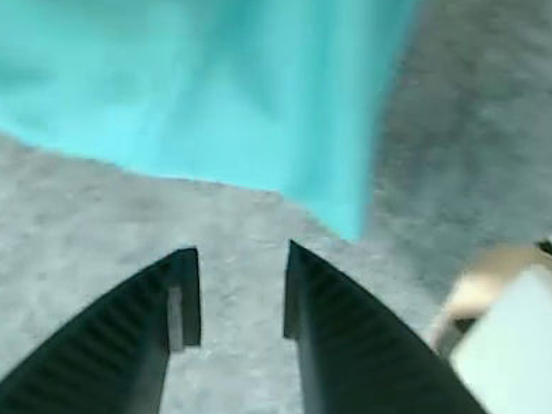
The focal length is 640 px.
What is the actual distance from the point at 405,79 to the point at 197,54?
62 mm

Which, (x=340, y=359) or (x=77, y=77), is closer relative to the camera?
(x=340, y=359)

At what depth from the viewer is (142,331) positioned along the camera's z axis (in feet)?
0.36

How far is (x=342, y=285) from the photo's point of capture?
124 millimetres

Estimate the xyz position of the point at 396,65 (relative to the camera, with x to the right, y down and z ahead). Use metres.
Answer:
(0.035, -0.041, 0.186)

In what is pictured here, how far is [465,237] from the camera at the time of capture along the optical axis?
0.23m

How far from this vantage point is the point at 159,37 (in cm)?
16.7

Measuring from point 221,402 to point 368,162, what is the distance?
11.2 centimetres

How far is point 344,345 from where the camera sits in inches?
4.16

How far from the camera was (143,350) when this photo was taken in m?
0.10

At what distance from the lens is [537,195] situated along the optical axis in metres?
0.22

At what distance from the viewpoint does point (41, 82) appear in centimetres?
16.8

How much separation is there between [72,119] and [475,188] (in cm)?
13.0

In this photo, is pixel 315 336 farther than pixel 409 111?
No

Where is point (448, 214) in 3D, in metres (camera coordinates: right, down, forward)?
(0.057, 0.002, 0.219)

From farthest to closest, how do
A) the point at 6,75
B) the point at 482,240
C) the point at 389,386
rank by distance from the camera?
the point at 482,240, the point at 6,75, the point at 389,386

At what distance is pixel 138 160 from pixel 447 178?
0.325 feet

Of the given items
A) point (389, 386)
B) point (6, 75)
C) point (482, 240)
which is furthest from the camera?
point (482, 240)

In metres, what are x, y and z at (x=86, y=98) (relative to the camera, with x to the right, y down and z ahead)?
(-0.053, -0.030, 0.173)

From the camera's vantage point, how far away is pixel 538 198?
0.724 feet

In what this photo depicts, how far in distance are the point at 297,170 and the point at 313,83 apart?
0.093ft

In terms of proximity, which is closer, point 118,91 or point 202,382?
point 118,91

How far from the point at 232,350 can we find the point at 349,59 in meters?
0.11
